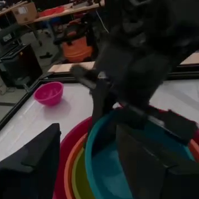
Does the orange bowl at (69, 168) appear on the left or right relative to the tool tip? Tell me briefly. Hmm, left.
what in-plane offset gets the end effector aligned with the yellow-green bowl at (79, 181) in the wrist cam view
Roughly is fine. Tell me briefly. Shift it 4 mm left and 176 mm down.
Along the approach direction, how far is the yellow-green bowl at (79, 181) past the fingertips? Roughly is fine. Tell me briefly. Approximately 145 mm.
